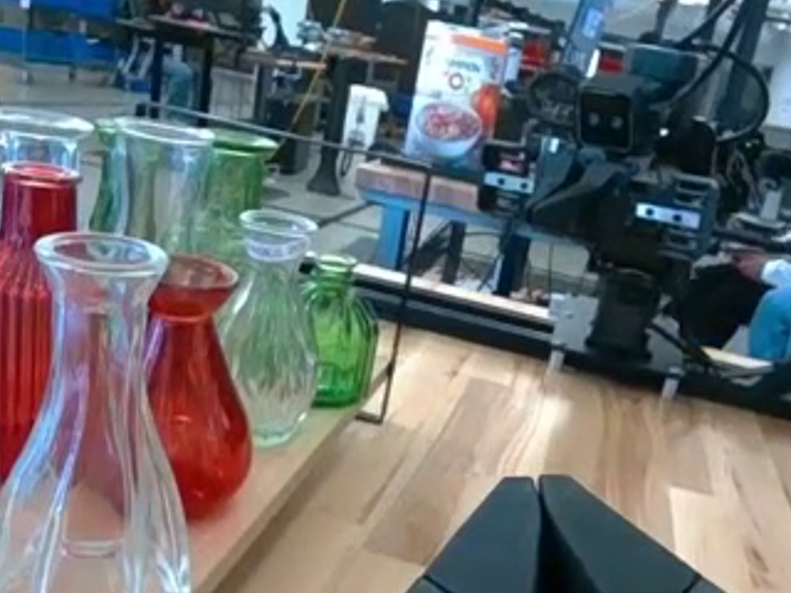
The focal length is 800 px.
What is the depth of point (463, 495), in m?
0.495
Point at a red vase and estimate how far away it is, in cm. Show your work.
Position in the image: (203, 428)
Opposite edges: (185, 257), (208, 515)
Apparent size = √((208 - 185)² + (515 - 257)²) = 259 px
True size ≈ 10.6 cm
Distance from the camera = focal length · true size / apparent size = 800 · 10.6 / 259 = 32.7 cm
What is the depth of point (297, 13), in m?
4.318
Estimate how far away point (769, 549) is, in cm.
50.7
